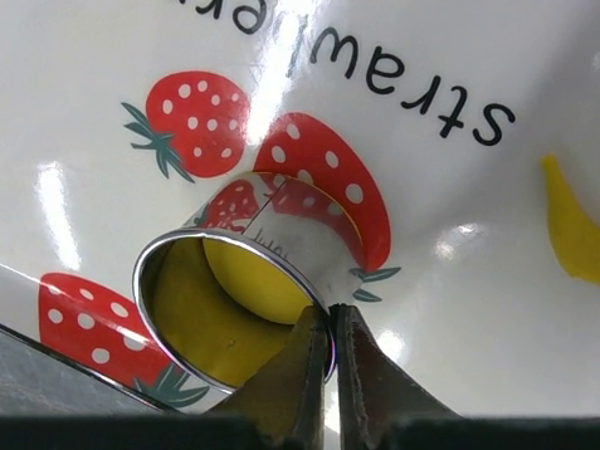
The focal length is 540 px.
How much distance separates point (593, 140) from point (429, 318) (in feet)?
0.24

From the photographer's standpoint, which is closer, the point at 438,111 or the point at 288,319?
the point at 438,111

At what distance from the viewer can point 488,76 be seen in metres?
0.13

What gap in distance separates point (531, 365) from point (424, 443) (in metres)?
0.15

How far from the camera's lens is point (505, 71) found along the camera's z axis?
0.413 feet

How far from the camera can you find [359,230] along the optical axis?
0.16m

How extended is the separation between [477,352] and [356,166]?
73 mm

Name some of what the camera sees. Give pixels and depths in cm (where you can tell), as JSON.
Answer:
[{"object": "tray", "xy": [588, 101], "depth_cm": 12.2}, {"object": "metal ring cutter", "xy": [298, 233]}, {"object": "round yellow wrapper", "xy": [254, 283], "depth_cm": 17.8}]

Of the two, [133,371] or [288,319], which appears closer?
[288,319]

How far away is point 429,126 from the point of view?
13.9 cm

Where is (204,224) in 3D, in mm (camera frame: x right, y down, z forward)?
(-24, 0, 138)

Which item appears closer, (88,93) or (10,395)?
(88,93)

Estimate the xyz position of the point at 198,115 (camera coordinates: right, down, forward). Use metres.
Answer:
(-0.029, -0.032, 0.162)

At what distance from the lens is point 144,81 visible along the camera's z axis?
163mm

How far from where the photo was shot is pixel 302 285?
0.13m

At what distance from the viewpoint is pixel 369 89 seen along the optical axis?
140 millimetres

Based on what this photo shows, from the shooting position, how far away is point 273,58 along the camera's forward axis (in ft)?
0.48
